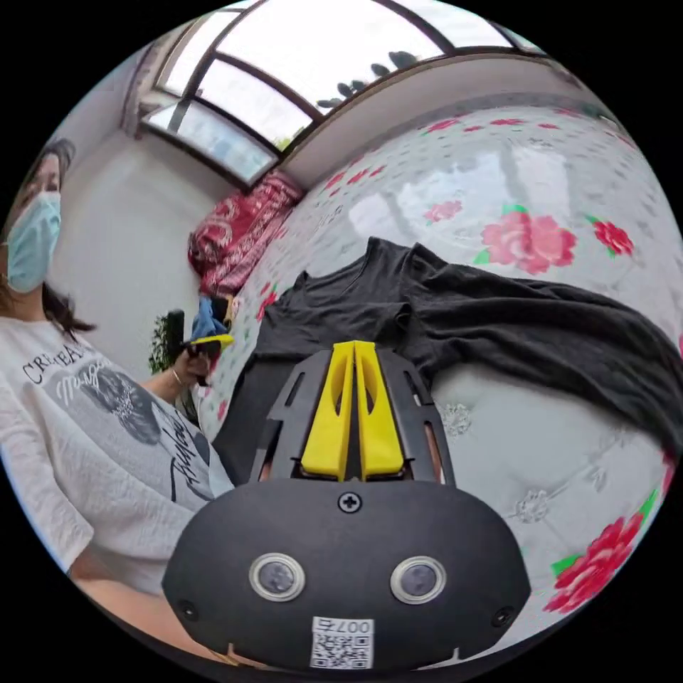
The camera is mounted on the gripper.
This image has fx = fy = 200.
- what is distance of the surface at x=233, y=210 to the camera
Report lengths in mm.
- 1062 mm or so.
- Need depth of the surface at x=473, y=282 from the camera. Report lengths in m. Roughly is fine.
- About 0.20 m.
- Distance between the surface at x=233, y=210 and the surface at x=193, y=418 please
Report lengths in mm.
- 1506 mm
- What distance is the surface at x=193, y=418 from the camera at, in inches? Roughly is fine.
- Approximately 45 in.
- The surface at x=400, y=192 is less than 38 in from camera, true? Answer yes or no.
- Yes.
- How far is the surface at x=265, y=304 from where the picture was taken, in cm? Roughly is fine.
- Roughly 66 cm from the viewpoint.
